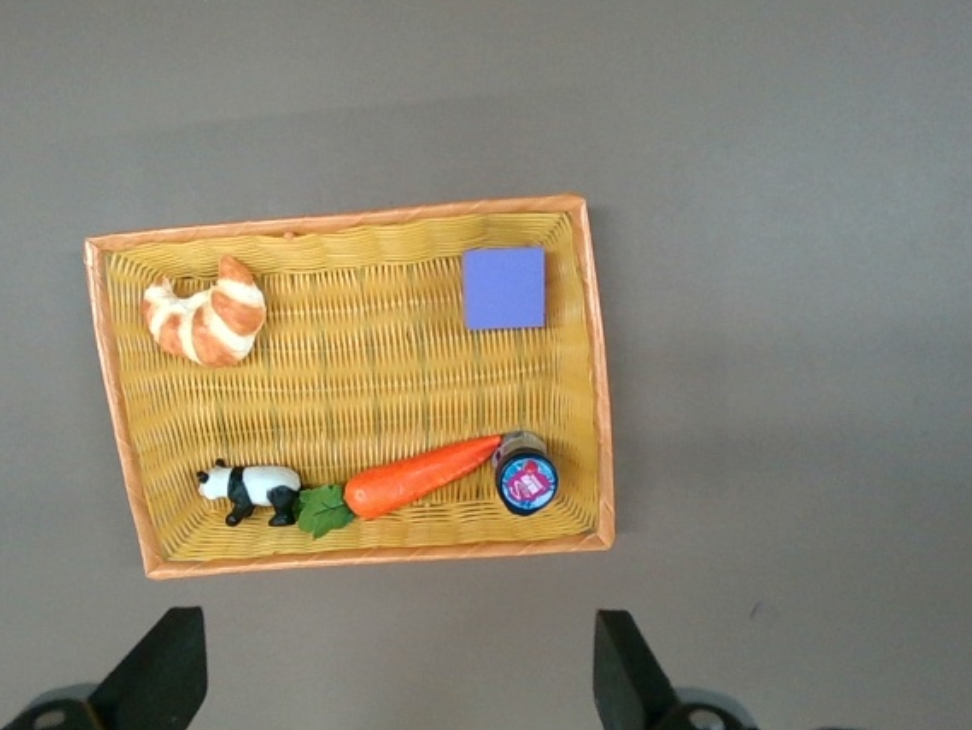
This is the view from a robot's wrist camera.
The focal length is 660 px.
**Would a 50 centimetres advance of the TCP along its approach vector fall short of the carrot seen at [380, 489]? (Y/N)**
N

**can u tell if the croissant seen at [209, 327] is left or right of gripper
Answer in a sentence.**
Relative to the end effector, the croissant seen at [209, 327] falls on the left.

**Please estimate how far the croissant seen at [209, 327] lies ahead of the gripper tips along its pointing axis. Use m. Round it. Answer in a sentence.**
Ignoring sideways offset, the croissant seen at [209, 327] is ahead of the fingertips along the tool axis by 0.38 metres.

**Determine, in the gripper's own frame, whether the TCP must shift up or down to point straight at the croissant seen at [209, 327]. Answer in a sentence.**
In the gripper frame, the vertical direction toward the croissant seen at [209, 327] is up.

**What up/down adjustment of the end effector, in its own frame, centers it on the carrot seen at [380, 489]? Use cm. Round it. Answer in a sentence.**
The gripper's vertical error to the carrot seen at [380, 489], expressed in its own frame, is 5 centimetres down.

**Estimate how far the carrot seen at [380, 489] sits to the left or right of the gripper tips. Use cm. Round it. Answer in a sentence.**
Relative to the jaws, the side-to-side position of the carrot seen at [380, 489] is 4 centimetres left.

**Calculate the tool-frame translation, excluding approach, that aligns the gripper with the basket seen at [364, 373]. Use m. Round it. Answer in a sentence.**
The alignment correction needed for the basket seen at [364, 373] in the gripper's frame is 0.06 metres left and 0.05 metres up.

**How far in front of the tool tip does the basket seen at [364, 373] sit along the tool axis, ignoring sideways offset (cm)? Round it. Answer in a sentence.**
Along where the gripper points, the separation between its tips and the basket seen at [364, 373] is 42 centimetres.

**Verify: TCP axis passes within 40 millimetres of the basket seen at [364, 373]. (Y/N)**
N

